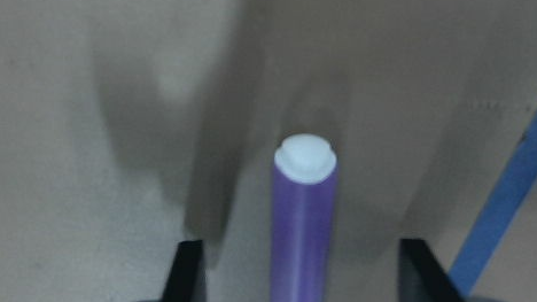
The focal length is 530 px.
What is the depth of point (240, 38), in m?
0.12
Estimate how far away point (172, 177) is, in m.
0.14
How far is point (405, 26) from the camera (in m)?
0.12
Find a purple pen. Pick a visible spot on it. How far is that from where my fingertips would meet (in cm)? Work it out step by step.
Where the fingertips would meet: at (300, 267), depth: about 16.0 cm
Purple pen: at (305, 161), depth: about 12.9 cm
Ahead = object depth - fingertip depth = 12.9 - 16.0 = -3.1 cm
Right of the fingertips: about -0.1 cm
Down from the fingertips: about -3.7 cm
Distance = sqrt(ahead^2 + right^2 + down^2) = sqrt((-3.1)^2 + (-0.1)^2 + (-3.7)^2) = 4.8 cm
